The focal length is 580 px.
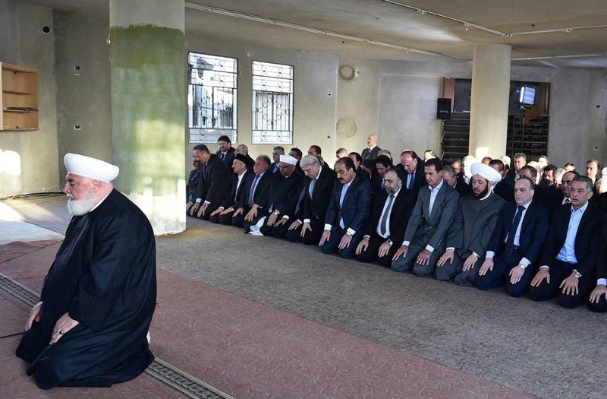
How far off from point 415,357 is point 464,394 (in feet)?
1.72

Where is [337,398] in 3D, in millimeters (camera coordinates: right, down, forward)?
(173, 1019, 2992)

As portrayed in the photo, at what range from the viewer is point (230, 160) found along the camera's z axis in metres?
9.70

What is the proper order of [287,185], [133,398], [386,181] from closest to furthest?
[133,398]
[386,181]
[287,185]

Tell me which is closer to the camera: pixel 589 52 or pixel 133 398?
pixel 133 398

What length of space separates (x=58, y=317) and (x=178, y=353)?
747mm

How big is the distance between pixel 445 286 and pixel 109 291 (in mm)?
3189

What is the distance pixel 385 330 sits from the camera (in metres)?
4.04

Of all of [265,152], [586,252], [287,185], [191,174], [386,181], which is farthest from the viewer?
[265,152]

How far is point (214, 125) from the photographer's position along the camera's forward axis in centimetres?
1295

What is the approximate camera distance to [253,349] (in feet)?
11.9

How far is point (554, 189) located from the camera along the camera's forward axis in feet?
22.5

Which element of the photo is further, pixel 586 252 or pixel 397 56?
pixel 397 56

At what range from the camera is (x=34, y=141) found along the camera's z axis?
410 inches

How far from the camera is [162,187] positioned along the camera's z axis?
23.8ft

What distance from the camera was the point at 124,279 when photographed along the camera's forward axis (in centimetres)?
310

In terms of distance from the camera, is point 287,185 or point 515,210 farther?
point 287,185

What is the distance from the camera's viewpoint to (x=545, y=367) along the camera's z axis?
3451 millimetres

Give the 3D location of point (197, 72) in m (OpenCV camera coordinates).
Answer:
(-2.26, -2.70, 12.45)

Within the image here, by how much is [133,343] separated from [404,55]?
13.7m

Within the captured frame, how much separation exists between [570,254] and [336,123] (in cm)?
1182

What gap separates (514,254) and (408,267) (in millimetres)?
1041

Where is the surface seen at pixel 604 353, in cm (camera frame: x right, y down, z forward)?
(191, 97, 371)
